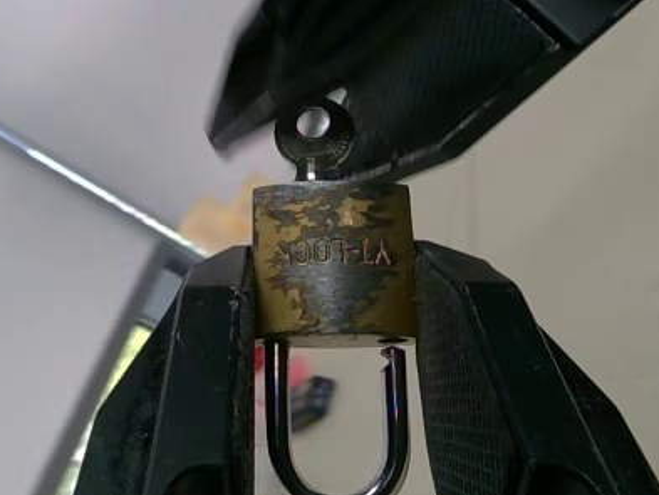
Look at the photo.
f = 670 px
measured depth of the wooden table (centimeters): No wooden table in view
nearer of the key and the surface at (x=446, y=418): surface at (x=446, y=418)
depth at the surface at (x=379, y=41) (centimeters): 9.8
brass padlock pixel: (x=332, y=259)
